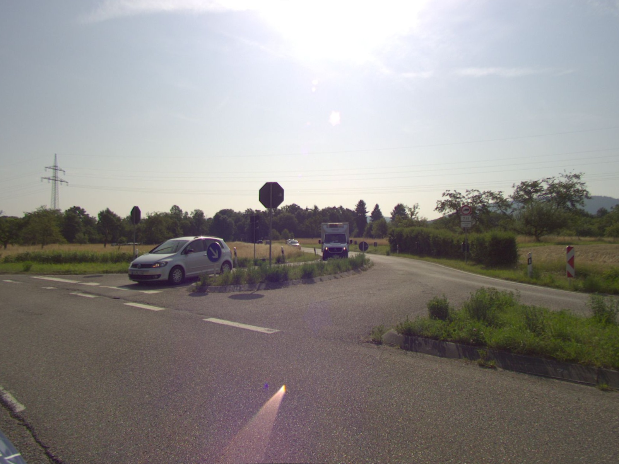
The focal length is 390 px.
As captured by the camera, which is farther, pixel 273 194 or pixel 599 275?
pixel 599 275

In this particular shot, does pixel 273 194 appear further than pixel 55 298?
Yes

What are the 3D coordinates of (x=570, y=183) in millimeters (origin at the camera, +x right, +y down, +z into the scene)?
(41654, -7662, 64455)

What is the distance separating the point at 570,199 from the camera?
6331cm

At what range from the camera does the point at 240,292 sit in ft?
35.4

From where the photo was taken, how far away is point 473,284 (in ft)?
43.9

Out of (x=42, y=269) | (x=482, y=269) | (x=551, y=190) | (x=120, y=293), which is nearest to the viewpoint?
(x=120, y=293)

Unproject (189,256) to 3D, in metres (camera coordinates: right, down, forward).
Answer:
(-4.08, 0.79, 12.87)

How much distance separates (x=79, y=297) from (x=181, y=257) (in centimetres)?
347

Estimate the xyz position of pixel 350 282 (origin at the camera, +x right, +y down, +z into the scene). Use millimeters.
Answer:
(1398, 1699, 13478)

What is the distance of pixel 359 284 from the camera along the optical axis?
12714 millimetres

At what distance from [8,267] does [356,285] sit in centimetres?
1749

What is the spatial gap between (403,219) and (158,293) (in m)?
57.7

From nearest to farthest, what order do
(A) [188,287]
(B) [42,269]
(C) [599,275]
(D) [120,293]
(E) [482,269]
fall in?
(D) [120,293]
(A) [188,287]
(C) [599,275]
(B) [42,269]
(E) [482,269]

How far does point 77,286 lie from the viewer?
12153mm

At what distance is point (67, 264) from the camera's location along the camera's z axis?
66.5 feet

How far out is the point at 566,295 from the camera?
11.1m

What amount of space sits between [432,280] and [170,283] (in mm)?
9432

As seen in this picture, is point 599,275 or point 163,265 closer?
point 163,265

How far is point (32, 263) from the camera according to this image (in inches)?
797

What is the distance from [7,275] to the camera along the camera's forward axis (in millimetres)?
16802

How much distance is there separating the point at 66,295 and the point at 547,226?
165 feet

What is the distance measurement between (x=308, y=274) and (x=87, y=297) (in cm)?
680
